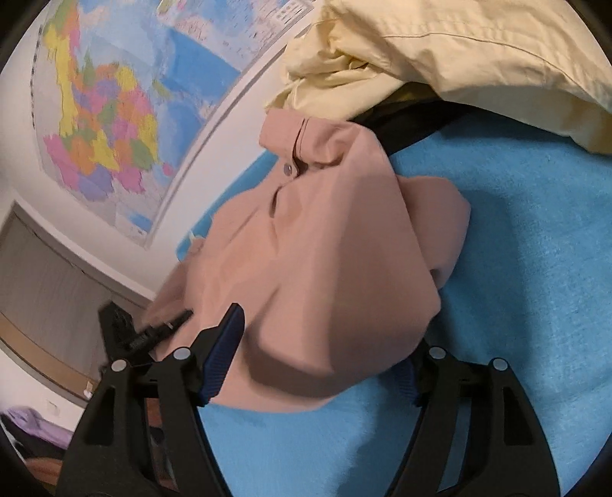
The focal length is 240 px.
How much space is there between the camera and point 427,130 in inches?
6.30

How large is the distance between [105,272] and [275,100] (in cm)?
164.0

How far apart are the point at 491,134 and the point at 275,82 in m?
0.283

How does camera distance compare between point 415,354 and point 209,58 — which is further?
point 209,58

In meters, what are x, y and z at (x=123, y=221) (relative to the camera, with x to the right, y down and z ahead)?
(-0.638, -0.093, 0.650)

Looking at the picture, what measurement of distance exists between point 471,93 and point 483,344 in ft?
0.379

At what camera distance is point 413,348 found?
82 mm

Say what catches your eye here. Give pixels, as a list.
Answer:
- pink shirt [325, 249]
- bedsheet [536, 268]
- wall map [103, 126]
- cream garment [440, 57]

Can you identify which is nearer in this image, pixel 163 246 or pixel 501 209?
pixel 501 209

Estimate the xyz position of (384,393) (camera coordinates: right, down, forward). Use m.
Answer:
(0.039, 0.072, 0.095)

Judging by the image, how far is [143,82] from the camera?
26.5 centimetres

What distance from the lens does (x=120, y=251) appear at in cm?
88.9

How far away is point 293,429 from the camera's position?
4.64 inches

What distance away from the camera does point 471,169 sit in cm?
11.6

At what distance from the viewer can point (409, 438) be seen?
2.86 inches

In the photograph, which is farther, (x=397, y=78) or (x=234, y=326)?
(x=397, y=78)

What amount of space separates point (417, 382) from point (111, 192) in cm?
80.6

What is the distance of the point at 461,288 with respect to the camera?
9.5 cm
